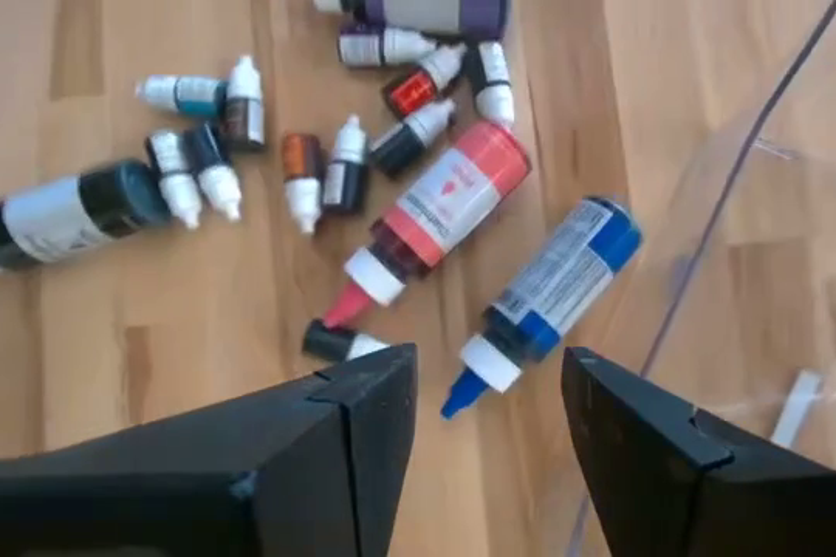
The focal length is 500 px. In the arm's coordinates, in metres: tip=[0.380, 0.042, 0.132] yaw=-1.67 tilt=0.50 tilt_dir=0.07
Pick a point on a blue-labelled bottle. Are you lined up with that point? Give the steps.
Blue-labelled bottle: pixel (553, 302)
Where the gripper would land: (495, 357)
Error right in the picture ≈ 0.025 m
Error up in the picture ≈ 0.023 m
Picture right, in the arm's axes = (cos(yaw), sin(yaw)) = (cos(-1.67), sin(-1.67)) = (-0.099, -0.995)
Picture up, in the arm's axes = (-sin(yaw), cos(yaw)) = (0.995, -0.099)
Move = error right * picture right + error up * picture up = 0.025 * (-0.099, -0.995) + 0.023 * (0.995, -0.099) = (0.020, -0.027) m
Target = tip + move = (0.380, 0.042) + (0.020, -0.027) = (0.400, 0.015) m
Distance to move = sqrt(0.020^2 + (-0.027)^2) = 0.034 m
Lined up (within 0.02 m)? 0.034 >= 0.02, so no
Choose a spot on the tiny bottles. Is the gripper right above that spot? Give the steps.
Tiny bottles: pixel (302, 160)
Where the gripper would land: (495, 357)
Error right in the picture ≈ -0.094 m
Error up in the picture ≈ 0.094 m
Picture right, in the arm's axes = (cos(yaw), sin(yaw)) = (cos(-1.67), sin(-1.67)) = (-0.099, -0.995)
Picture up, in the arm's axes = (-sin(yaw), cos(yaw)) = (0.995, -0.099)
Move = error right * picture right + error up * picture up = -0.094 * (-0.099, -0.995) + 0.094 * (0.995, -0.099) = (0.103, 0.084) m
Target = tip + move = (0.380, 0.042) + (0.103, 0.084) = (0.483, 0.126) m
Distance to move = sqrt(0.103^2 + 0.084^2) = 0.133 m
Lined up (within 0.02 m)? 0.133 >= 0.02, so no
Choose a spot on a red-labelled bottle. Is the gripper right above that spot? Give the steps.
Red-labelled bottle: pixel (438, 208)
Where the gripper would land: (495, 357)
Error right in the picture ≈ -0.025 m
Error up in the picture ≈ 0.065 m
Picture right, in the arm's axes = (cos(yaw), sin(yaw)) = (cos(-1.67), sin(-1.67)) = (-0.099, -0.995)
Picture up, in the arm's axes = (-sin(yaw), cos(yaw)) = (0.995, -0.099)
Move = error right * picture right + error up * picture up = -0.025 * (-0.099, -0.995) + 0.065 * (0.995, -0.099) = (0.067, 0.018) m
Target = tip + move = (0.380, 0.042) + (0.067, 0.018) = (0.447, 0.060) m
Distance to move = sqrt(0.067^2 + 0.018^2) = 0.069 m
Lined up (within 0.02 m)? 0.069 >= 0.02, so no
